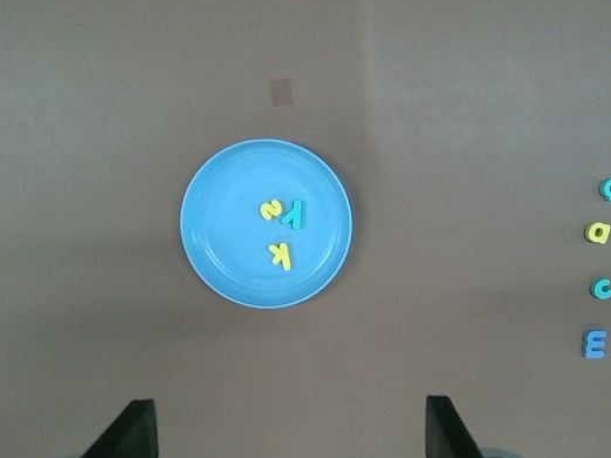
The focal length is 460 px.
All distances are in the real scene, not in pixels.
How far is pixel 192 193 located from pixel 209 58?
0.512 ft

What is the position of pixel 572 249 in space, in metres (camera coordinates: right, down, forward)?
(0.331, 0.025, 0.548)

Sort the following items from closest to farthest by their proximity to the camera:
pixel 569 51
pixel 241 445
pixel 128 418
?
pixel 128 418
pixel 569 51
pixel 241 445

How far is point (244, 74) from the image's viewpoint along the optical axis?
1.731ft

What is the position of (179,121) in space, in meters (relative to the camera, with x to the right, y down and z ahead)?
(-0.147, -0.125, 0.537)

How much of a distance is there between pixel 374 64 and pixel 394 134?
83mm

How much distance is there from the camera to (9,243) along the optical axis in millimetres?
564

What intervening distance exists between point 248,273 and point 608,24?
1.672 ft

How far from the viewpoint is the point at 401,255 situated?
0.554m

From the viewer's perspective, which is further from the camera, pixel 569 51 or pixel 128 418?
pixel 569 51

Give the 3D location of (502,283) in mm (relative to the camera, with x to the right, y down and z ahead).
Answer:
(245, 68, 557)

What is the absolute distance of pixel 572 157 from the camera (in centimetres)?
53.2

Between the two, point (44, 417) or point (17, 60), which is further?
point (44, 417)

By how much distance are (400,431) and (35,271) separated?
1.653 ft

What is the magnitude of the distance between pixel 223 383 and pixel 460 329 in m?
0.309

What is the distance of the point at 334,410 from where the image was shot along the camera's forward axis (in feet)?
1.923

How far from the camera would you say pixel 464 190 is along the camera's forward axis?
541mm

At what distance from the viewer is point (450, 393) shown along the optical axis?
58.0cm

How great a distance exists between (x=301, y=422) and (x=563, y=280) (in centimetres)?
38.0

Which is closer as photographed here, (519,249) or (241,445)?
(519,249)

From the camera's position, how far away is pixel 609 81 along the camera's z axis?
519mm

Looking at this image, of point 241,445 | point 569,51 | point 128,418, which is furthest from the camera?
point 241,445

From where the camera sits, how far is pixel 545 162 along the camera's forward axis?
0.534m
